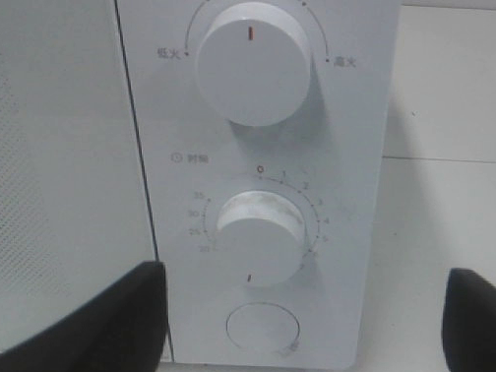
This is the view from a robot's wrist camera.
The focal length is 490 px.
<question>Tell me the gap between the fingertips and the timer knob. (Unit: centimeters)</question>
<answer>6.8</answer>
<question>Tell me the gap between the fingertips and the button. (Unit: centimeters)</question>
<answer>12.4</answer>
